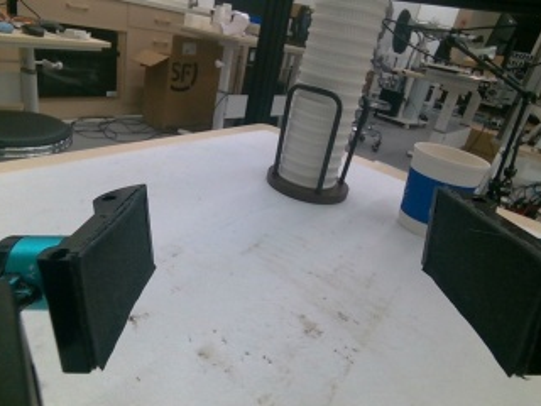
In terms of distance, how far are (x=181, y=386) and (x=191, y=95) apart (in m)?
2.634

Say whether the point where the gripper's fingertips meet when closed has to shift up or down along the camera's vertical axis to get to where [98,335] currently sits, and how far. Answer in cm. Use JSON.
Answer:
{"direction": "down", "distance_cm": 1.9}

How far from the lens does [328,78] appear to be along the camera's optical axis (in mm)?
402

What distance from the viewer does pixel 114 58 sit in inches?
102.11

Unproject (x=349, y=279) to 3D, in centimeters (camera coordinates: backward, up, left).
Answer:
(-31.3, -6.5, -6.6)

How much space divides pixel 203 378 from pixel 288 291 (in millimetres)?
100

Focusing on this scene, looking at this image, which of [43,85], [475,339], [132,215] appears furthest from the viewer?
[43,85]

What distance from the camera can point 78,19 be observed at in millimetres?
2310

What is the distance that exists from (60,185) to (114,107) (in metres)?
2.642

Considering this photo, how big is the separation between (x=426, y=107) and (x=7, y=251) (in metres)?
4.839

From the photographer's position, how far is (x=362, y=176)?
0.572 m

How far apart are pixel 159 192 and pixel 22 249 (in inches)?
12.67

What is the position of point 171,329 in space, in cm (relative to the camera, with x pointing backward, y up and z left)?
(-22.5, -7.8, 6.1)

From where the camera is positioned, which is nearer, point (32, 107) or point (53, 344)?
point (53, 344)

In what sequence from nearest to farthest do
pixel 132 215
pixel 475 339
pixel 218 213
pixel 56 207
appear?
pixel 132 215
pixel 475 339
pixel 56 207
pixel 218 213

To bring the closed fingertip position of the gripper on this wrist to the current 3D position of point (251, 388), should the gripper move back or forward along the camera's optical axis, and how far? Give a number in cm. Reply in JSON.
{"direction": "forward", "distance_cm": 8.6}

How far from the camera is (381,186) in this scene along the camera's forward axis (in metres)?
0.551

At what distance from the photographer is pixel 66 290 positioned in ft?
0.211

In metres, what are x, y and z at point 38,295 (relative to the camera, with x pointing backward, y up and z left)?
(-0.072, -0.019, 0.047)

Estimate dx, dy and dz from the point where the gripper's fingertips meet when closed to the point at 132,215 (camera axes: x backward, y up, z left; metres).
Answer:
(0.026, 0.004, 0.038)

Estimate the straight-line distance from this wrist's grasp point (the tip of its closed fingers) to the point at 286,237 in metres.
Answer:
0.244

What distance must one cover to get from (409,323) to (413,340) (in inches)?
0.72

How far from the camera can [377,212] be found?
46.0 centimetres

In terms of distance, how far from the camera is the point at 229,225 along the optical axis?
13.91 inches

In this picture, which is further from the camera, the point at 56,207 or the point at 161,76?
the point at 161,76

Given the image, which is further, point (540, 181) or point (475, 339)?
point (540, 181)

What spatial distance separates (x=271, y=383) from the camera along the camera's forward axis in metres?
0.206
